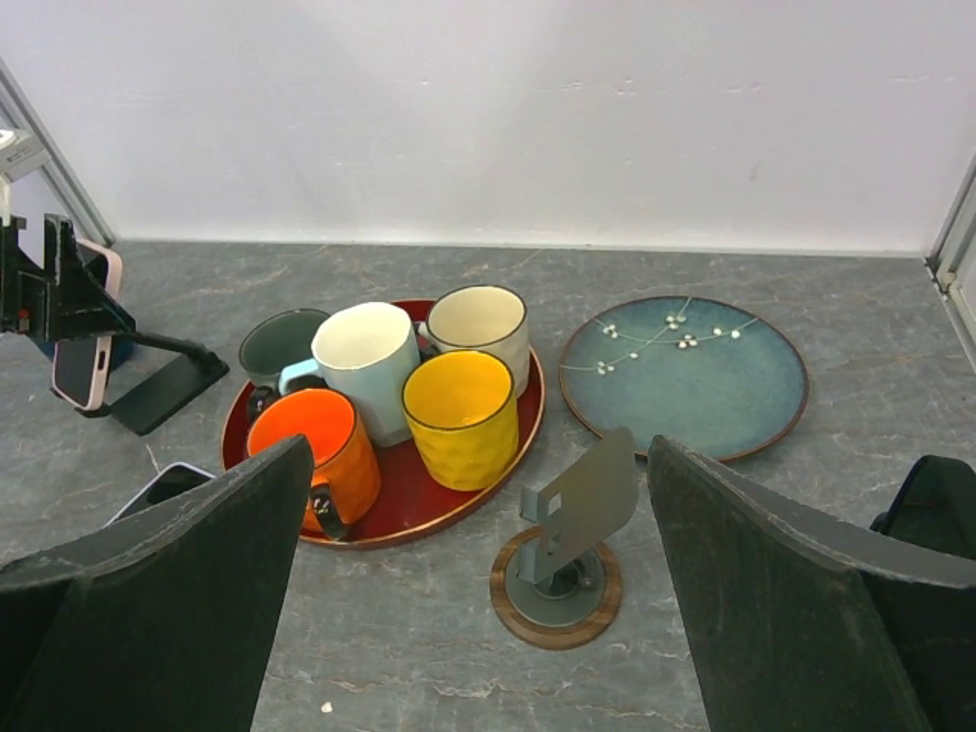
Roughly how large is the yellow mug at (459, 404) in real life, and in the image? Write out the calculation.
Actual size: about 11.3 cm
Opposite edges: (452, 351), (471, 490)
Size in the image = sqrt((471 - 452)^2 + (490 - 351)^2) = 140 px
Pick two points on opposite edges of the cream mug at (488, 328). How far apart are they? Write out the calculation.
Actual size: about 9.5 cm
Opposite edges: (439, 299), (528, 352)
Size in the image = sqrt((528 - 439)^2 + (352 - 299)^2) = 104 px
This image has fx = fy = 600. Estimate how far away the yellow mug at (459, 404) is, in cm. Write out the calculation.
Distance from the camera = focal length * actual size / size in the image = 600 * 11.3 / 140 = 48.4 cm
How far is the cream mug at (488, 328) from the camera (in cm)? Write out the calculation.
Distance from the camera = focal length * actual size / size in the image = 600 * 9.5 / 104 = 54.8 cm
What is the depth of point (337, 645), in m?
0.416
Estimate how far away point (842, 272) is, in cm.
64.3
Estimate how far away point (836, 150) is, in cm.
62.4
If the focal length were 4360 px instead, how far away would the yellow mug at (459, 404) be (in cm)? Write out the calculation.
Distance from the camera = focal length * actual size / size in the image = 4360 * 11.3 / 140 = 351.9 cm
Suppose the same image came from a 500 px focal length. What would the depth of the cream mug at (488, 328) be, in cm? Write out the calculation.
Distance from the camera = focal length * actual size / size in the image = 500 * 9.5 / 104 = 45.7 cm
